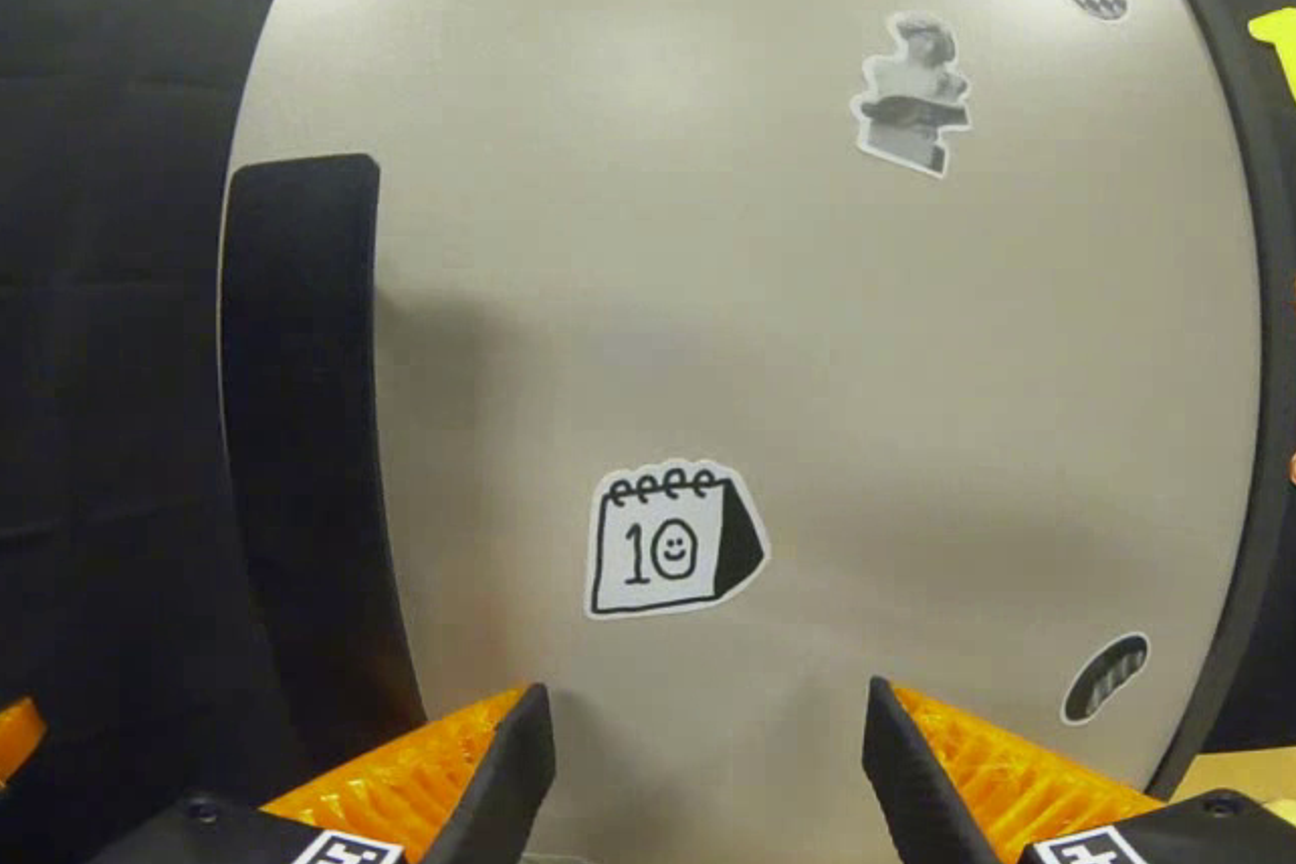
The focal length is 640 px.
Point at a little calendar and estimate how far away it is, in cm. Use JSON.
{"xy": [671, 542], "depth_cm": 15.9}
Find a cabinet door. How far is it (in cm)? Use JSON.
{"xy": [741, 356], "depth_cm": 15.7}
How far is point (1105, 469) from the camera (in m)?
0.189
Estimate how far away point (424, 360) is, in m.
0.141
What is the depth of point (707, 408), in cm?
15.7
